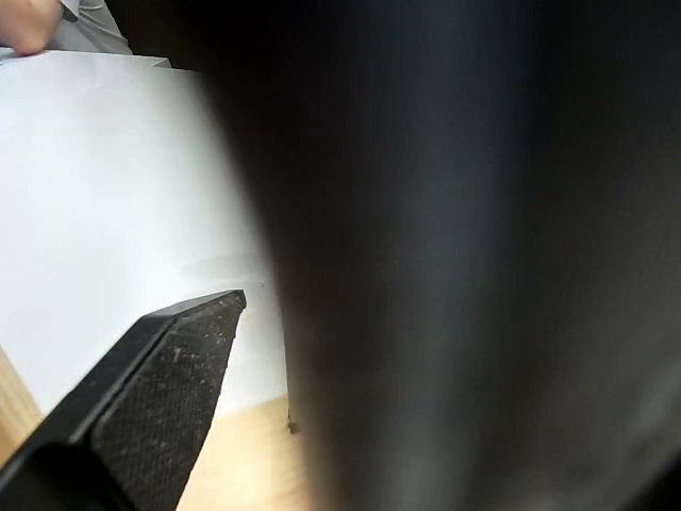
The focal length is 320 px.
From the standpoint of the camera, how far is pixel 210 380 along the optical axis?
0.074 meters

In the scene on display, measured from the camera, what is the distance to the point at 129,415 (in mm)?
54

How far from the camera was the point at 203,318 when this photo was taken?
75 mm

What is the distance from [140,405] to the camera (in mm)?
56

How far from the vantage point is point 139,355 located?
0.059 metres

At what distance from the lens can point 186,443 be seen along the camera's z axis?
0.210 ft

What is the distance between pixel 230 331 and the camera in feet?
0.284

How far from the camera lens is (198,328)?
7.2 cm

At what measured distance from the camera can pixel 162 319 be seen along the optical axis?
66 mm
